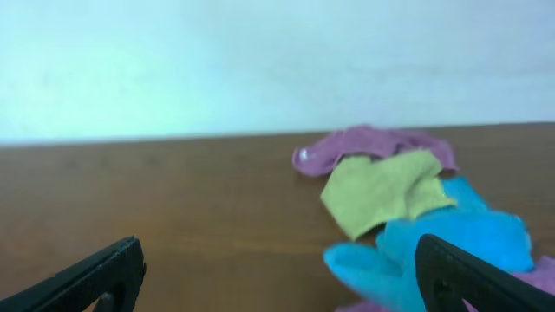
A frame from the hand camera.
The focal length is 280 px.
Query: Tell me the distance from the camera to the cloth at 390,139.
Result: approx. 0.490 m
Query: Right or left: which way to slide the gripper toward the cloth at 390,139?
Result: right
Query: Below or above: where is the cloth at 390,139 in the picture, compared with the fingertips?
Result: above
